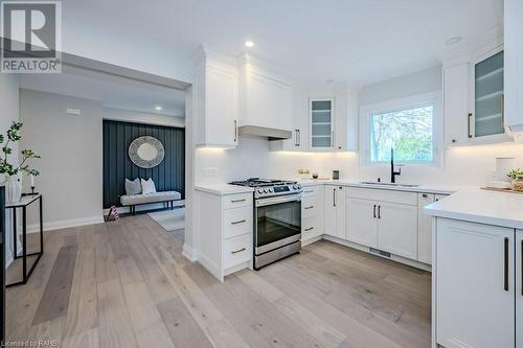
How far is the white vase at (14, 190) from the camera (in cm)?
229.3
